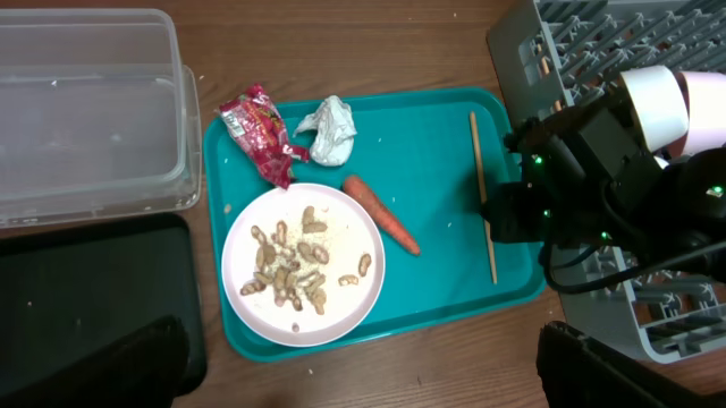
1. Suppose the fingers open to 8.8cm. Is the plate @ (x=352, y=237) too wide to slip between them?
yes
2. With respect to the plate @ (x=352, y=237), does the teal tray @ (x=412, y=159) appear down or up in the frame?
up
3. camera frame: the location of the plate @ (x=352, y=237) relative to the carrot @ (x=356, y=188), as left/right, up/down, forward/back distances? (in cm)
0.6 left, 6.0 down, 0.4 forward
